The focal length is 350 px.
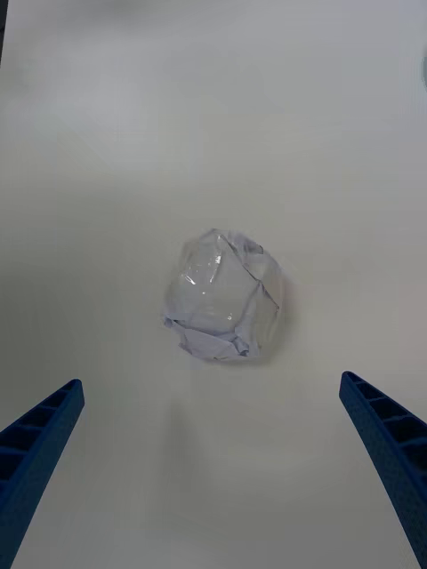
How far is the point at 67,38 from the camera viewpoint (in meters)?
0.351

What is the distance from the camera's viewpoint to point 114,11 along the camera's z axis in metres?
0.360

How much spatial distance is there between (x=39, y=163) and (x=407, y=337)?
1.063 feet

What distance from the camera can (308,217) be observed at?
0.270 meters

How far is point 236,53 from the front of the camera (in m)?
0.330

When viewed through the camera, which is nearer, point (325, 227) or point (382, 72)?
point (325, 227)

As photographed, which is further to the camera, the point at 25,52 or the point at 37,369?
the point at 25,52

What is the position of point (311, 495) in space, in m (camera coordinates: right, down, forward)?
(0.062, 0.127, 0.210)

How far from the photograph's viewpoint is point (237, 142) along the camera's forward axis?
0.296 m

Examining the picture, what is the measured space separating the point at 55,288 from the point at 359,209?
24.1cm

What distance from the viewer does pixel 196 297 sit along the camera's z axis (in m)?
0.189

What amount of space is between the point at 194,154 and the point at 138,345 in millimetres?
165

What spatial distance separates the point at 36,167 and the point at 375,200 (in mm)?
284

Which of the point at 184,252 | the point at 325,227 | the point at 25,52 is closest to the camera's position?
the point at 184,252

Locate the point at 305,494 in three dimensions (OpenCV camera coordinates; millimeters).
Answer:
(58, 126, 211)

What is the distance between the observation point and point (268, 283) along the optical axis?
7.72 inches

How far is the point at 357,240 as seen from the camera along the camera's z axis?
0.858 ft

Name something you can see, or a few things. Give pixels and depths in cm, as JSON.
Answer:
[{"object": "trash", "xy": [226, 299], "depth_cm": 18.8}]
